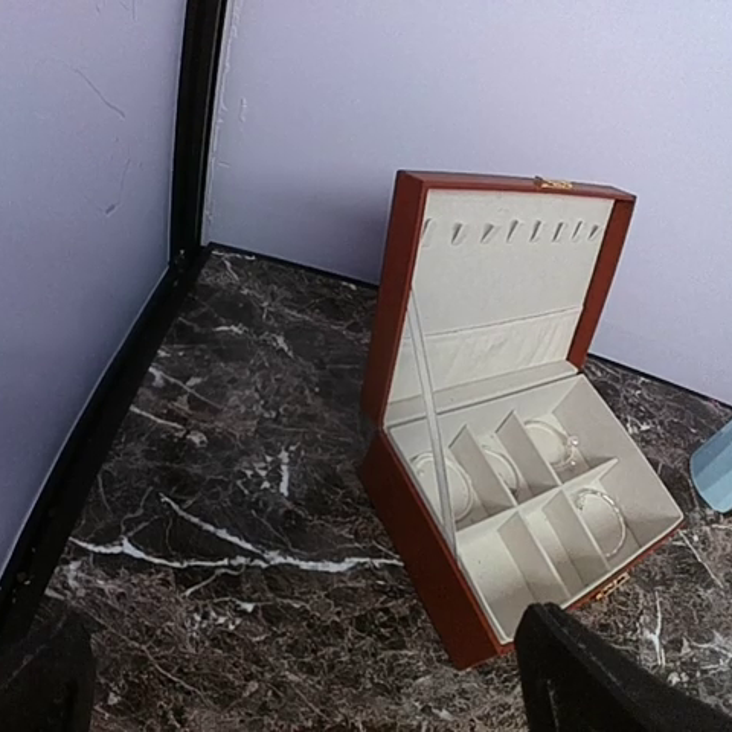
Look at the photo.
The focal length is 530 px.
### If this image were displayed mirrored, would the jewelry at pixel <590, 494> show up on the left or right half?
left

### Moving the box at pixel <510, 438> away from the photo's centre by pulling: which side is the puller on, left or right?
right

